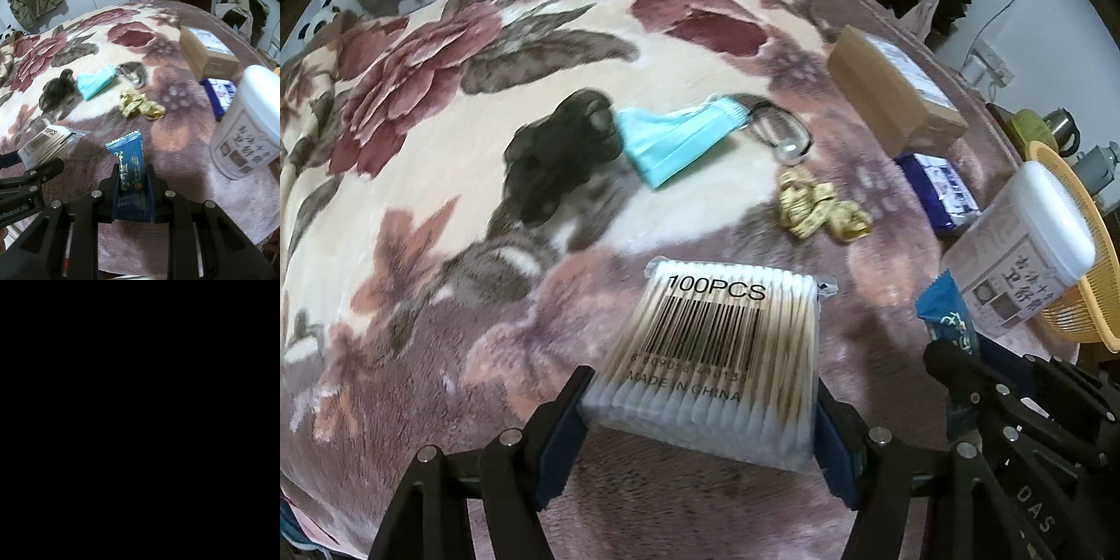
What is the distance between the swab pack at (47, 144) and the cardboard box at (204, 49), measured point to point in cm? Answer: 30.6 centimetres
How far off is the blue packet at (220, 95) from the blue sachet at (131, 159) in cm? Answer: 21.7 centimetres
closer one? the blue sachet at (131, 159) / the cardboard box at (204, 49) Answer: the blue sachet
